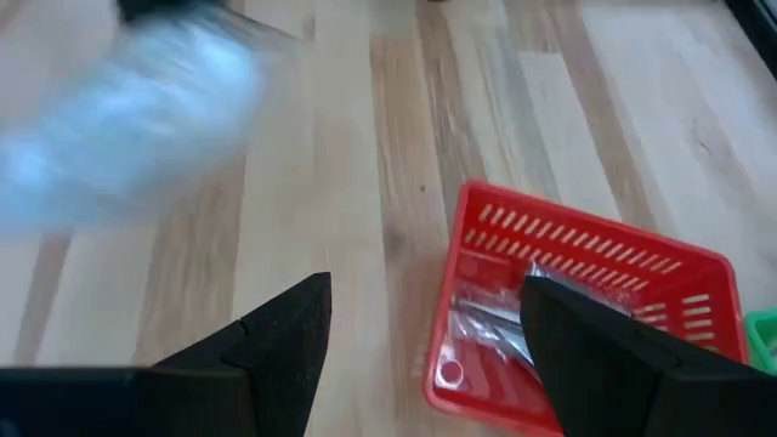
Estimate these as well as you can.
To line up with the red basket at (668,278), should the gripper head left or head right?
Right
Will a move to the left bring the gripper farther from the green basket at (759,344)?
Yep
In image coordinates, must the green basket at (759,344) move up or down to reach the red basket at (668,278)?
Up
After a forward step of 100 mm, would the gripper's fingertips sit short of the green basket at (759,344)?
Nope
